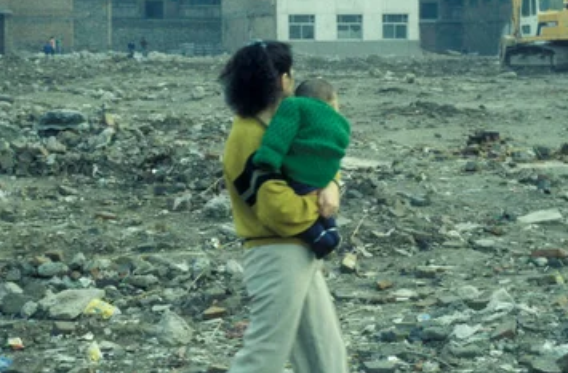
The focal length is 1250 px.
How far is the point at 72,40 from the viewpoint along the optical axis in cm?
6637

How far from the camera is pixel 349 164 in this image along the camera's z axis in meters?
16.3

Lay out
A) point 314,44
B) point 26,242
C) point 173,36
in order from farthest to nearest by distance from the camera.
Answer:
point 173,36 > point 314,44 > point 26,242

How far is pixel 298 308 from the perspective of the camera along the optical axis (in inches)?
176

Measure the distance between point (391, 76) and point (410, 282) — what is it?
2882 centimetres

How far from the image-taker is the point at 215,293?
8.51 m

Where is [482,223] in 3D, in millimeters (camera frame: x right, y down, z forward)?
(1852, 343, 11725)

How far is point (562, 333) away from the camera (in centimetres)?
730

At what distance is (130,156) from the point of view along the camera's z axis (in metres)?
15.6

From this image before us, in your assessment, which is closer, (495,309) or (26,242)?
(495,309)

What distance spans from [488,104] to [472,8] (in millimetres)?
48757

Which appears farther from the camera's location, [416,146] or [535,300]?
[416,146]

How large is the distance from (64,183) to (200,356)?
24.5 feet

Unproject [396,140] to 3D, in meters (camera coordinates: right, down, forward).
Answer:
(1.76, -0.73, 19.72)

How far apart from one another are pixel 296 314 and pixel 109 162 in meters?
10.8

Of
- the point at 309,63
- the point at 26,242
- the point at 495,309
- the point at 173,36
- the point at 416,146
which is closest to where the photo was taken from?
the point at 495,309

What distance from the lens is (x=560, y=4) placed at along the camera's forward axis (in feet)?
128

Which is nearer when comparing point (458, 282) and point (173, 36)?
point (458, 282)

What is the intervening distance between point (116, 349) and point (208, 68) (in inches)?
1393

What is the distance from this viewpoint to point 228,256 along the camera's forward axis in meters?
10.2

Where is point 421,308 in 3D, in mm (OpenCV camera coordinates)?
(902, 798, 8234)

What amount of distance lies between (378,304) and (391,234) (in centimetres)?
219

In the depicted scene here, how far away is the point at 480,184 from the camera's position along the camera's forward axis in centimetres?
1363
